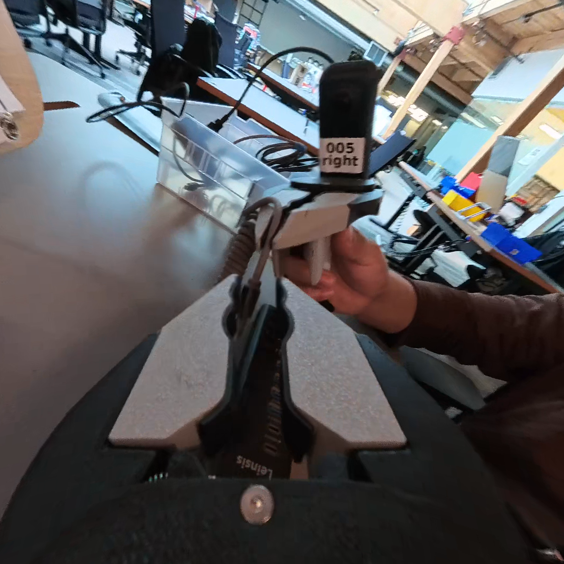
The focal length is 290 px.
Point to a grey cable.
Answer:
(242,247)

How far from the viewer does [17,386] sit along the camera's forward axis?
14.8 centimetres

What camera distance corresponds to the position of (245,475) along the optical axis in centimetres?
15.3

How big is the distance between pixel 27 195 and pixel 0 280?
0.119 m

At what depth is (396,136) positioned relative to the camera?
2.193 m

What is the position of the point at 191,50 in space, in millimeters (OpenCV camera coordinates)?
(-513, -1274, 1665)

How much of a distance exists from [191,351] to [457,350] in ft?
1.410

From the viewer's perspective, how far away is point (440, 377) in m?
0.516

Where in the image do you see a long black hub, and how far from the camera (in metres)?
(263, 388), 0.205 metres

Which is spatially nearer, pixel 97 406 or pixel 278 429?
pixel 97 406

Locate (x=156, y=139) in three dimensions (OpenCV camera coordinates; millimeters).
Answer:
(-220, -243, 500)

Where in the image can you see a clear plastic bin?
[214,171]

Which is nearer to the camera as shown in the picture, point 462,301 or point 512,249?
point 462,301

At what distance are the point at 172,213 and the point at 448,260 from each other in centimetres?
447.4

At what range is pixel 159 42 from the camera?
1.674 meters

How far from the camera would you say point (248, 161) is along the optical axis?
1.140 feet

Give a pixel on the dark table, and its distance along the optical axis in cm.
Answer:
(29, 278), 20.2 cm

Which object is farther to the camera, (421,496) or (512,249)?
(512,249)

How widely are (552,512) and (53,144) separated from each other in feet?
2.261

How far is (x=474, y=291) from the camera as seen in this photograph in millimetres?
2396

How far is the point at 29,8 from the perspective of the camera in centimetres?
191.9
